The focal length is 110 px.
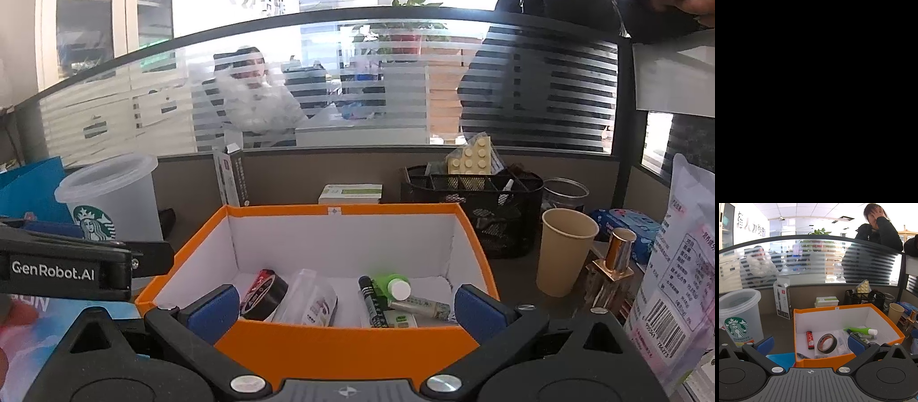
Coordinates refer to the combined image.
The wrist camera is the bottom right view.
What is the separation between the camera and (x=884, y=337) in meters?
0.33

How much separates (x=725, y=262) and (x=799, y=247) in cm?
35.9

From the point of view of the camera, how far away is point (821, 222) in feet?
13.00

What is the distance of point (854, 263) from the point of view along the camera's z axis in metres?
0.50

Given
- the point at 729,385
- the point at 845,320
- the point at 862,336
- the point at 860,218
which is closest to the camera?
the point at 729,385

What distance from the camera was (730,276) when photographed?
1.362ft

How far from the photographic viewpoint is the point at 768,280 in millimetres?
466

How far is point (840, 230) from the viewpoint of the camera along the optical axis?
421.5 cm

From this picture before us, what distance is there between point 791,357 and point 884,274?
606 millimetres

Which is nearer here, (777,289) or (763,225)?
(777,289)

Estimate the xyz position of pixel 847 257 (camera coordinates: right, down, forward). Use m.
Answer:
(0.135, -0.205, 0.483)

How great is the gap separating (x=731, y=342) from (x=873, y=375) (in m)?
0.47

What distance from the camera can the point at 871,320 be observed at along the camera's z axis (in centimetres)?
40.5

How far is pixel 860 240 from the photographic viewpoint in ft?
1.47

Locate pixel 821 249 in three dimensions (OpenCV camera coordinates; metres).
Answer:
(0.016, -0.226, 0.450)

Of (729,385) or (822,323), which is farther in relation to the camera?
(822,323)

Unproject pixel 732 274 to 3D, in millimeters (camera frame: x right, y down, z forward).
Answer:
(-398, -136, 415)

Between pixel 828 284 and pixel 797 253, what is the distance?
7.67 inches

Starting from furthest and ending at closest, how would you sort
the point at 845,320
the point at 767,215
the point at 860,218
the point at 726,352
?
the point at 860,218, the point at 767,215, the point at 845,320, the point at 726,352

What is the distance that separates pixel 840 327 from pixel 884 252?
0.46 meters

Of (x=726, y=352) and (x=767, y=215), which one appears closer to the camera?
(x=726, y=352)

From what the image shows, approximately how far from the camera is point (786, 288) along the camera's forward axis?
1.374 ft

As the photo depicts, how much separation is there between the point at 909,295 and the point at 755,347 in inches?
30.18
